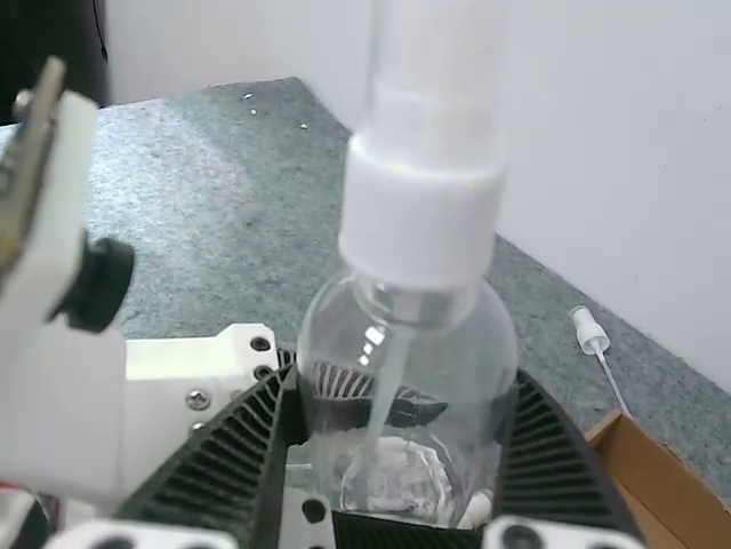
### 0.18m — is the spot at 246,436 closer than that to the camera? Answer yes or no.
Yes

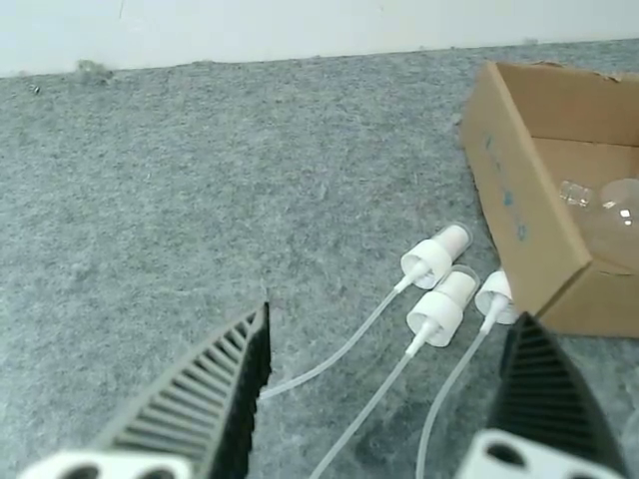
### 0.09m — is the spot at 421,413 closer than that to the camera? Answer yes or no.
No

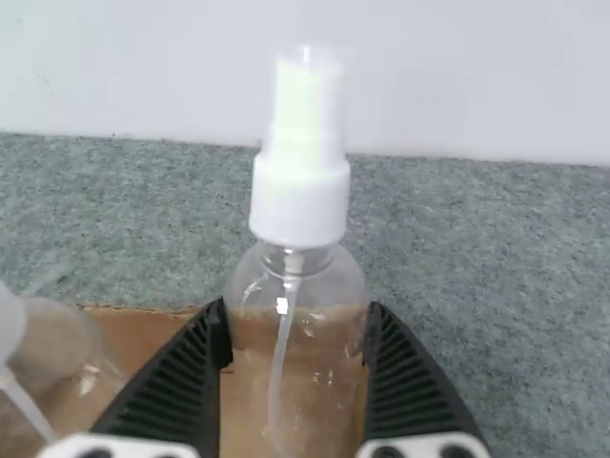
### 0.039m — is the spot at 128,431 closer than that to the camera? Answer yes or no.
No

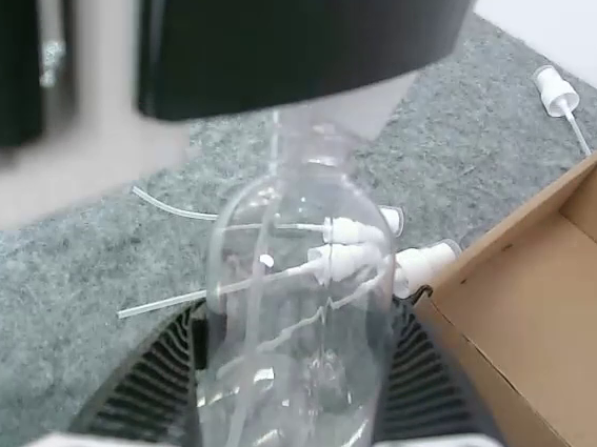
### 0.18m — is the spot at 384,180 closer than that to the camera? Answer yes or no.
No

